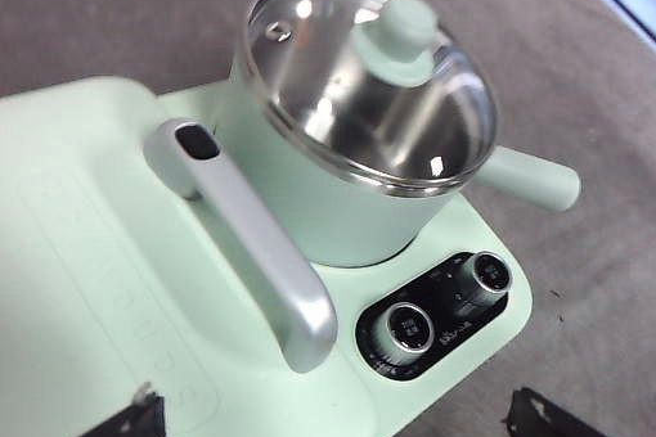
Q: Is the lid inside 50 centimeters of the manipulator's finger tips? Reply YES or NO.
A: YES
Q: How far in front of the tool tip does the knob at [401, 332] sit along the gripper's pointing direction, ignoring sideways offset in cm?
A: about 19.7 centimeters
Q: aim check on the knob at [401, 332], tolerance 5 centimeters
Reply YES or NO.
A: NO
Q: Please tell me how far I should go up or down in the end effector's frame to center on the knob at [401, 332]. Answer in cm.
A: 8.1 centimeters down
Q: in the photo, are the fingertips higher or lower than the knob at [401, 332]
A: lower
